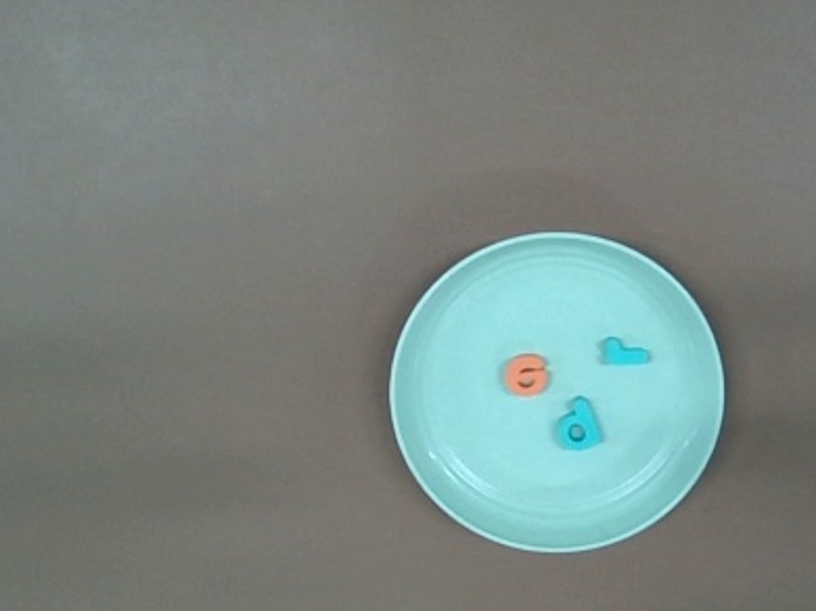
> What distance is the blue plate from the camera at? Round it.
About 20 in
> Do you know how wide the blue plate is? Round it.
About 8 in
